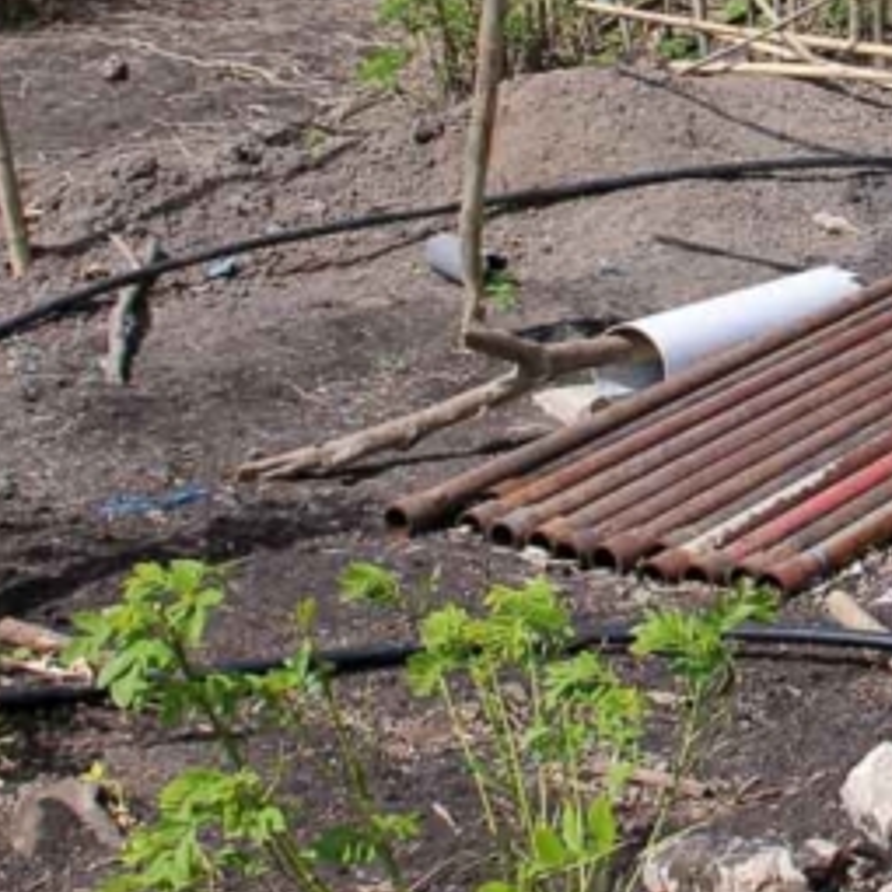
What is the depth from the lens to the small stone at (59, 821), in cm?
284.8
